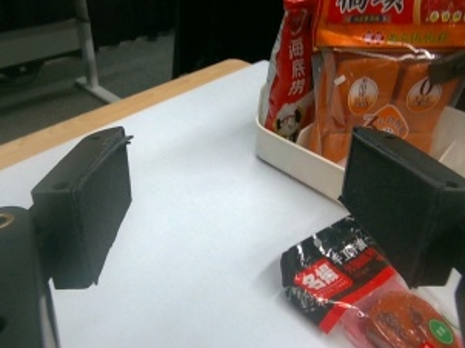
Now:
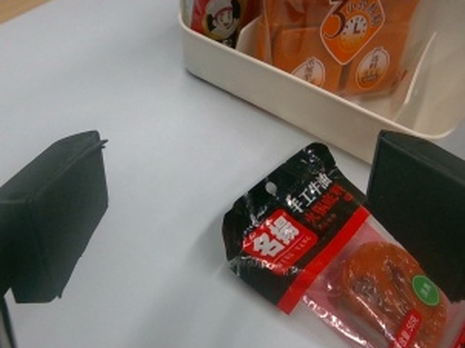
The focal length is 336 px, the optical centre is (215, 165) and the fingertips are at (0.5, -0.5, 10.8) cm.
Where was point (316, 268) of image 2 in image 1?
[350, 301]
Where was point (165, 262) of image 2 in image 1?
[236, 285]
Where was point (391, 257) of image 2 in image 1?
[413, 304]
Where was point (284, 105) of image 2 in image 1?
[330, 186]
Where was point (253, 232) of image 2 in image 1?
[302, 271]
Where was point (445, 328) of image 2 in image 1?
out of view
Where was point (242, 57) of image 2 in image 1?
[298, 149]
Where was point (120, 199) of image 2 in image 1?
[205, 238]
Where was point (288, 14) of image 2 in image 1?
[334, 124]
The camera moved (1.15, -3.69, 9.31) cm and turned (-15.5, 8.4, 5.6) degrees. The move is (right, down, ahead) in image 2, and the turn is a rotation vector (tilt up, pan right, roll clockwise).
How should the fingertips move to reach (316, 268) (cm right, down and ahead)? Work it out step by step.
In image 1: (350, 301)
Lens distortion: small
Corrected for the turn = (350, 301) rotated by (15.5, -8.4, -5.6) degrees = (296, 190)
Disparity in y = 190 − 268 = -78 px
Pixels from centre = 190 − 165 = 25 px
Depth = (focal length × move down − pixels from centre × move ahead) ÷ disparity = (336 × (-3.69) − 25 × 9.31) ÷ (-78) = (-1239.84 − 232.75) ÷ (-78) = -1472.59 ÷ (-78) = 18.9 cm
Right of the camera = (x − centre x) × depth ÷ focal length = (316 − 215) × 18.9 ÷ 336 = 5.7 cm
Down from the camera = (y − centre y) × depth ÷ focal length = (268 − 165) × 18.9 ÷ 336 = 5.8 cm
From the fingertips = (right, down, depth) − fingertips = (5.7, 5.8, 18.9) − (0.5, -0.5, 10.8) = (5.2, 6.3, 8.1) cm
Between the fingers? no
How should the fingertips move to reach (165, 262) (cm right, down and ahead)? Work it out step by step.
In image 1: (236, 285)
Lens distortion: small
Corrected for the turn = (236, 285) rotated by (15.5, -8.4, -5.6) degrees = (193, 189)
Disparity in y = 189 − 262 = -73 px
Pixels from centre = 189 − 165 = 24 px
Depth = (focal length × move down − pixels from centre × move ahead) ÷ disparity = (336 × (-3.69) − 24 × 9.31) ÷ (-73) = (-1239.84 − 223.44) ÷ (-73) = -1463.28 ÷ (-73) = 20.0 cm
Right of the camera = (x − centre x) × depth ÷ focal length = (165 − 215) × 20.0 ÷ 336 = -3.0 cm
Down from the camera = (y − centre y) × depth ÷ focal length = (262 − 165) × 20.0 ÷ 336 = 5.8 cm
From the fingertips = (right, down, depth) − fingertips = (-3.0, 5.8, 20.0) − (0.5, -0.5, 10.8) = (-3.5, 6.3, 9.2) cm
Between the fingers? no
